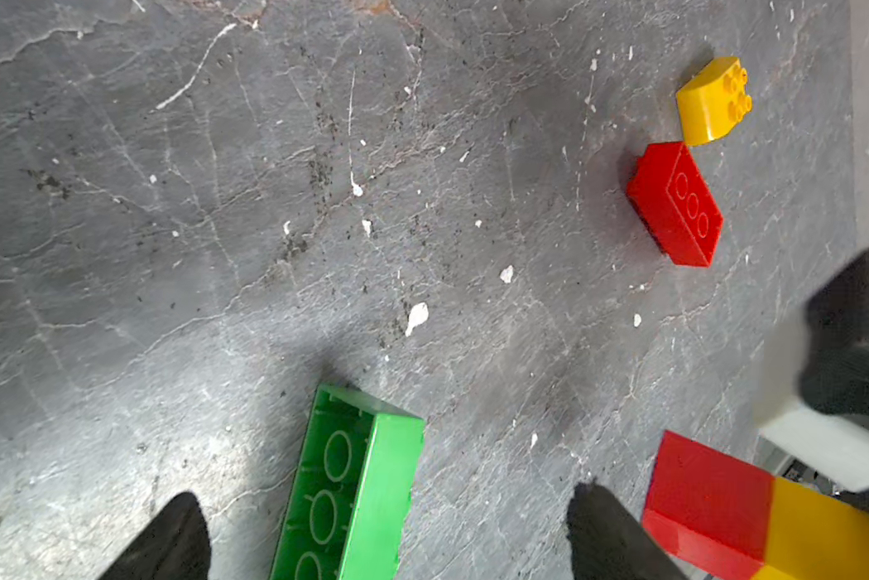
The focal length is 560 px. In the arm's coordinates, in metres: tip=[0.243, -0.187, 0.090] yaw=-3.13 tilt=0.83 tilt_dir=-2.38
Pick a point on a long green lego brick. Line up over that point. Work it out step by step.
Long green lego brick: at (335, 565)
Where the gripper would land: (218, 420)
Offset right in the picture ≈ 0.025 m
Offset up in the picture ≈ -0.035 m
Picture right, in the arm's axes = (cos(yaw), sin(yaw)) = (cos(-3.13), sin(-3.13)) = (-1.000, -0.012)
Picture up, in the arm's axes = (-sin(yaw), cos(yaw)) = (0.012, -1.000)
Move = offset right * picture right + offset up * picture up = 0.025 * (-1.000, -0.012) + (-0.035) * (0.012, -1.000) = (-0.025, 0.035) m
New position = tip + move = (0.243, -0.187) + (-0.025, 0.035) = (0.218, -0.152) m
Length of the move = sqrt((-0.025)^2 + 0.035^2) = 0.043 m
Lined up before the move (within 0.02 m)? 0.043 >= 0.02, so no
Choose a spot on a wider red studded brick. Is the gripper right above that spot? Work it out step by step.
Wider red studded brick: at (671, 196)
Where the gripper would land: (218, 420)
Offset right in the picture ≈ 0.225 m
Offset up in the picture ≈ 0.068 m
Picture right, in the arm's axes = (cos(yaw), sin(yaw)) = (cos(-3.13), sin(-3.13)) = (-1.000, -0.012)
Picture up, in the arm's axes = (-sin(yaw), cos(yaw)) = (0.012, -1.000)
Move = offset right * picture right + offset up * picture up = 0.225 * (-1.000, -0.012) + 0.068 * (0.012, -1.000) = (-0.224, -0.071) m
New position = tip + move = (0.243, -0.187) + (-0.224, -0.071) = (0.019, -0.258) m
Length of the move = sqrt((-0.224)^2 + (-0.071)^2) = 0.235 m
Lined up (within 0.02 m)? 0.235 >= 0.02, so no
